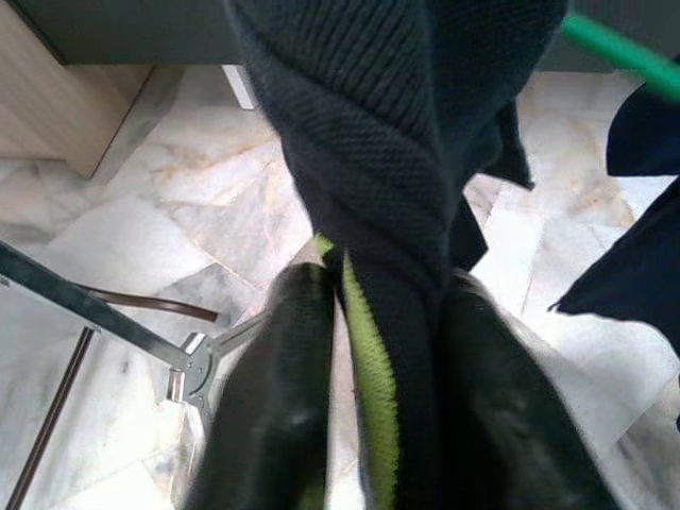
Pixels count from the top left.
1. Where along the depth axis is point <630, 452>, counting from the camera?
Its depth is about 66.1 cm.
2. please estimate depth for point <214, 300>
88.5 cm.
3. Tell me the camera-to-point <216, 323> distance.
It's roughly 86.0 cm from the lens.
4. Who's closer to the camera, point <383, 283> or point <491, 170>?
Pretty sure it's point <383, 283>.
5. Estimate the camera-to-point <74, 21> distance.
It's 86.8 cm away.
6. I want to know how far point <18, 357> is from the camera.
The camera is 88.6 cm from point <18, 357>.
